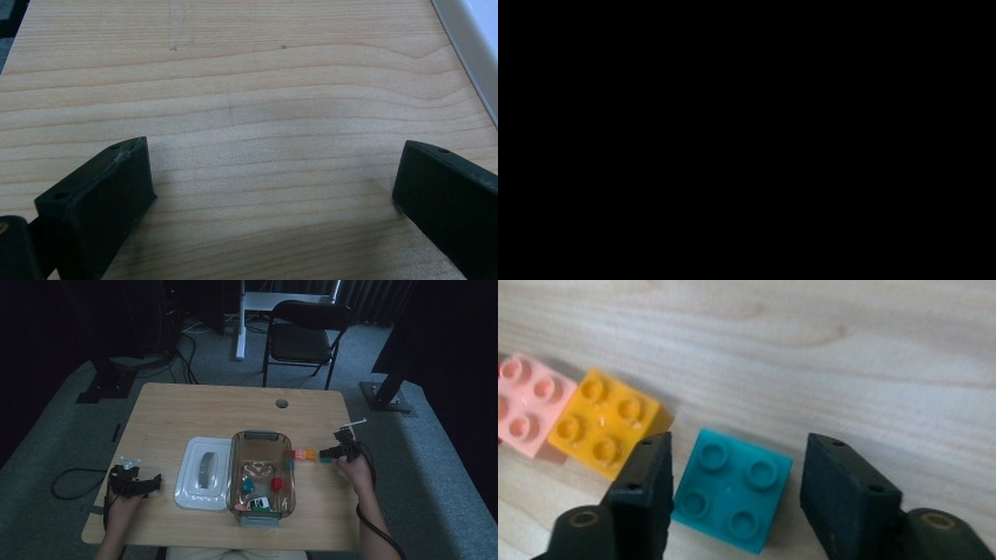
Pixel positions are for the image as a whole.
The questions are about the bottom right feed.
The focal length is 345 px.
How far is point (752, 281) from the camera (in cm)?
14.3
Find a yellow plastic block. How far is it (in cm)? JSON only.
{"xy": [608, 424], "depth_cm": 12.0}
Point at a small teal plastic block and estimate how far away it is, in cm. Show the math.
Position in the image: (733, 491)
Endpoints: (713, 537), (748, 444)
Size in the image = sqrt((748 - 713)**2 + (537 - 444)**2) = 99 px
True size ~ 3.3 cm
Depth = focal length * true size / size in the image = 345 * 3.3 / 99 = 11.5 cm
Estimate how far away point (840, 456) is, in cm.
8.3
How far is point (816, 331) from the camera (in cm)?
13.4
